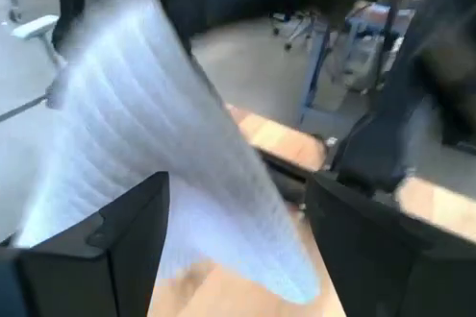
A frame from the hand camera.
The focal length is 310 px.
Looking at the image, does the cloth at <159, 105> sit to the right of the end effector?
no

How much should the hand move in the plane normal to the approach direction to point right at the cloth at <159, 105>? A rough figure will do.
The gripper should go 26mm to the left and 31mm up.

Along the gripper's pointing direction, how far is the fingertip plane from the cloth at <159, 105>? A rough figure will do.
Roughly 7mm ahead of the tips.

